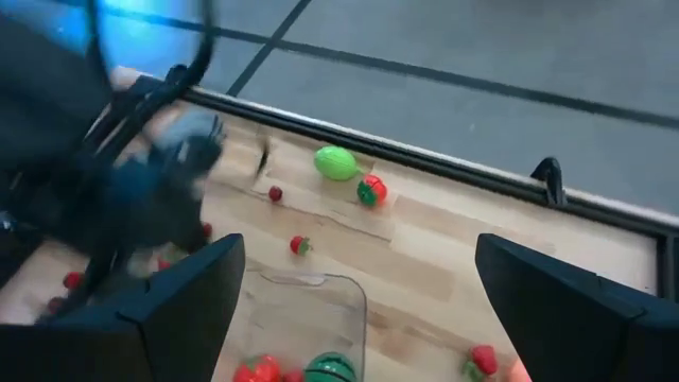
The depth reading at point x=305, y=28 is 2.17 m.
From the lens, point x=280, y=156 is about 0.59 m away.
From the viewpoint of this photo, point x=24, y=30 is 0.14 m away.
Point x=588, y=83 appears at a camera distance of 1.69 m.
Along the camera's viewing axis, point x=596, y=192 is 1.39 m out.
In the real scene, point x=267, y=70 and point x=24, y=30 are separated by 1.99 m, point to point.
